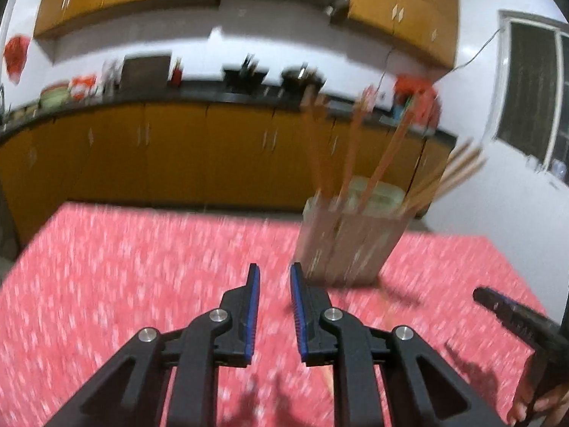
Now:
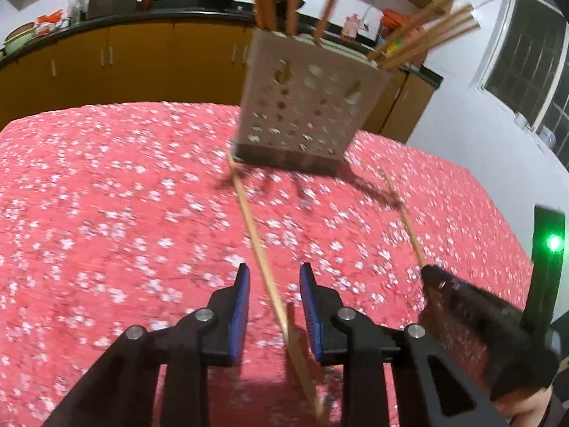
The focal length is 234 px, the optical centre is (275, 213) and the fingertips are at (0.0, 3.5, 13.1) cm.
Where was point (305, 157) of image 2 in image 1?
[349, 277]
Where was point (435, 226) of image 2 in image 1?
[450, 312]
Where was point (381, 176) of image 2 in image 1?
[406, 279]
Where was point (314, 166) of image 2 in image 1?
[356, 283]
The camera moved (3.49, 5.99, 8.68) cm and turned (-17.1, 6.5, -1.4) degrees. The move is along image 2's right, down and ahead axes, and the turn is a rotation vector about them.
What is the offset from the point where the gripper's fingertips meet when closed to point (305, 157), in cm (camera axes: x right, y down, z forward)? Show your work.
Same point in image 1: (349, 277)
Lens distortion: too large to triangulate
Depth by eye ≈ 25.0 cm
Right of the camera ≈ 3.3 cm
Down from the camera ≈ -6.2 cm
From the fingertips = (right, down, depth) − fingertips = (3.3, -6.2, 25.0) − (0.0, 3.5, 13.1) = (3.3, -9.7, 11.9) cm
Is that point where the fingertips would close? no
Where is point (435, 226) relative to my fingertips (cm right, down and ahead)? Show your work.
Same point in image 1: (450, 312)
Lens distortion: too large to triangulate
Depth by eye ≈ 26.5 cm
Right of the camera ≈ 22.0 cm
Down from the camera ≈ 1.8 cm
From the fingertips = (right, down, depth) − fingertips = (22.0, 1.8, 26.5) − (0.0, 3.5, 13.1) = (22.0, -1.7, 13.4) cm
Is that point where the fingertips would close? no
